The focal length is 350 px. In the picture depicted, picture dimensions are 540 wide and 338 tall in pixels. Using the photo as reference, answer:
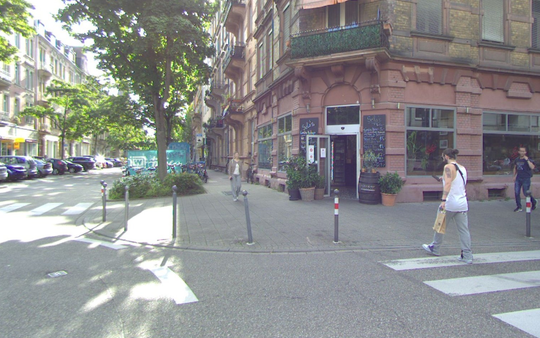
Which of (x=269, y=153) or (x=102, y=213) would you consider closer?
(x=102, y=213)

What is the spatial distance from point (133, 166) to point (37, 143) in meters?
29.8

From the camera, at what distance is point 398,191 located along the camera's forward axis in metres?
11.2

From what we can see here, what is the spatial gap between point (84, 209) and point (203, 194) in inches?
156

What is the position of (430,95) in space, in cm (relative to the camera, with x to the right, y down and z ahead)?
(540, -237, 1160)

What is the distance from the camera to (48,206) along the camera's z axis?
38.1 feet

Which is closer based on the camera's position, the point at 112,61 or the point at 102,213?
the point at 102,213

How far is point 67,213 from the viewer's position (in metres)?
10.2

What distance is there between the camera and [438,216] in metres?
5.23

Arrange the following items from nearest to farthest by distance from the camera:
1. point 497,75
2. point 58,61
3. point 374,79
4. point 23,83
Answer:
point 374,79, point 497,75, point 23,83, point 58,61

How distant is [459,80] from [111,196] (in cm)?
1346

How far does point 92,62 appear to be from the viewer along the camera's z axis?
605 inches

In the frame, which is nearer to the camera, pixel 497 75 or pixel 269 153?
pixel 497 75

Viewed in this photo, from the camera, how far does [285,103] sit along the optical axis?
14.1 metres

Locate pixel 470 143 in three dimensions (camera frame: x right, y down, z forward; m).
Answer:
(7.06, -0.85, 12.18)

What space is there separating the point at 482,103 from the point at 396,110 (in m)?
3.77

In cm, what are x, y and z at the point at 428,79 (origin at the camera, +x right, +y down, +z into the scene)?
(526, -286, 1139)

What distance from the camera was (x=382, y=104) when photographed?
11050 millimetres

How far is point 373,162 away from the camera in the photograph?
11.3 meters

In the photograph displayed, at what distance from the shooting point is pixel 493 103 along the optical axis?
12499mm

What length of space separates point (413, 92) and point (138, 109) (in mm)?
30567

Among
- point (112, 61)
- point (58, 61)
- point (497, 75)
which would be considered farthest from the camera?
point (58, 61)

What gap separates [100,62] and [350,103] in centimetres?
1097
